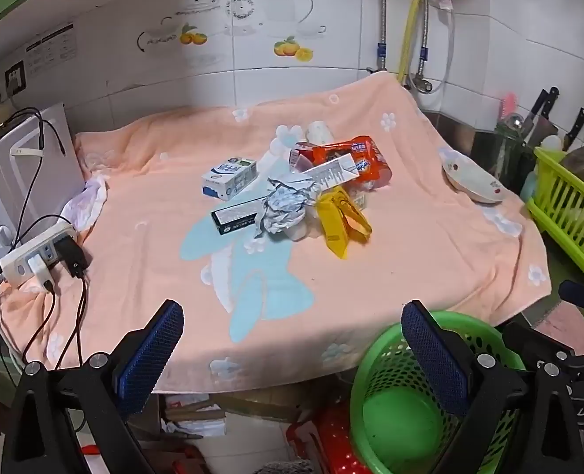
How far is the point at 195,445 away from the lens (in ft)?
2.35

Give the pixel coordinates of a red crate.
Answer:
(334, 461)

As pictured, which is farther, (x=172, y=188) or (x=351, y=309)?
(x=172, y=188)

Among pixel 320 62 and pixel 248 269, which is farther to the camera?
pixel 320 62

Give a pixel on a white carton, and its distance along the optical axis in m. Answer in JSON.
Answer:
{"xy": [228, 177], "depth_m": 0.495}

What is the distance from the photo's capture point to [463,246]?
392 millimetres

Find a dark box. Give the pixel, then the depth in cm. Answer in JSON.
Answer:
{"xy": [236, 218], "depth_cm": 43.1}

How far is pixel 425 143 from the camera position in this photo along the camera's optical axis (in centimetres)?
58.4

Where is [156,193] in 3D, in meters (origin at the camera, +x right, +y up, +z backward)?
(-0.290, 0.091, -0.526)

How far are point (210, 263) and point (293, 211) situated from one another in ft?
0.46

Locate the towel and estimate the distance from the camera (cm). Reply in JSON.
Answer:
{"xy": [378, 259], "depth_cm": 38.7}

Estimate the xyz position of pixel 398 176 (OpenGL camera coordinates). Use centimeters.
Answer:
(24.0, 13.5, -57.0)

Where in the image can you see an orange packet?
(357,160)

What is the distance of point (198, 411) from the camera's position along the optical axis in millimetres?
788

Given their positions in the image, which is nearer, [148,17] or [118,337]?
[118,337]

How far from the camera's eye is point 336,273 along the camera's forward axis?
368mm

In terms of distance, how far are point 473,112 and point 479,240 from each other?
0.47 meters

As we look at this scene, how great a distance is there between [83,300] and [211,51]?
574mm

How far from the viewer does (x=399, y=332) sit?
32.7 cm

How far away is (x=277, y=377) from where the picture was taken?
1.072ft

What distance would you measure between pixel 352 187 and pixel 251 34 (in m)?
0.44

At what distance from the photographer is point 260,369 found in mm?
309

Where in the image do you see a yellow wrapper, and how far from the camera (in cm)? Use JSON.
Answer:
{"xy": [341, 219], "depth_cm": 37.1}
